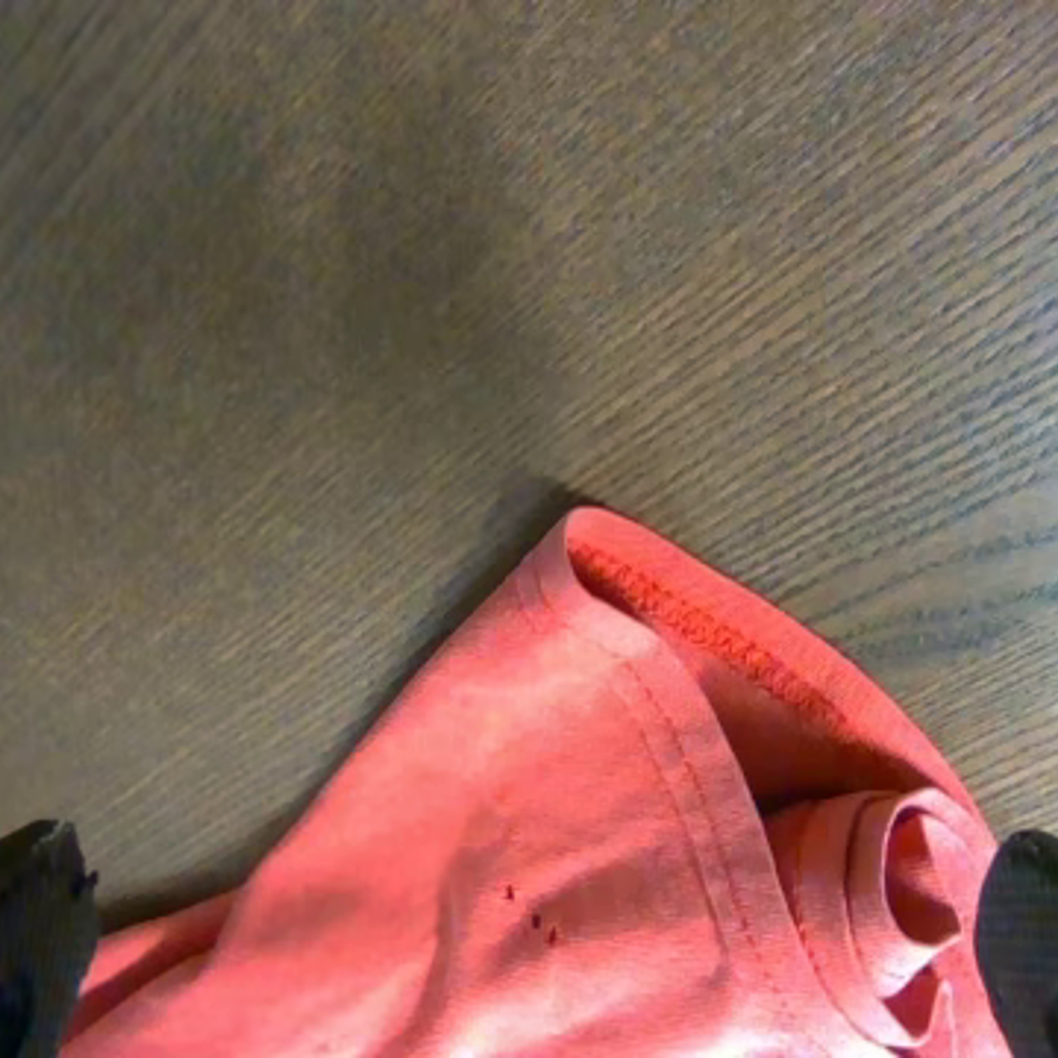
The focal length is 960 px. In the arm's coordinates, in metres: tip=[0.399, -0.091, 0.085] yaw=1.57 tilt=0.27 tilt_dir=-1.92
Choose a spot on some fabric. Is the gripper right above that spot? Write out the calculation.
Fabric: at (639, 850)
Where the gripper would land: (657, 563)
Gap right in the picture ~ 0.000 m
Gap up in the picture ~ -0.054 m
Picture right, in the arm's axes = (cos(yaw), sin(yaw)) = (cos(1.57), sin(1.57)) = (0.001, 1.000)
Picture up, in the arm's axes = (-sin(yaw), cos(yaw)) = (-1.000, 0.001)
Move = gap right * picture right + gap up * picture up = 0.000 * (0.001, 1.000) + (-0.054) * (-1.000, 0.001) = (0.054, 0.000) m
Target = tip + move = (0.399, -0.091) + (0.054, 0.000) = (0.453, -0.091) m
Length of the move = sqrt(0.054**2 + 0.000**2) = 0.054 m
Lined up (within 0.02 m)? 0.054 >= 0.02, so no
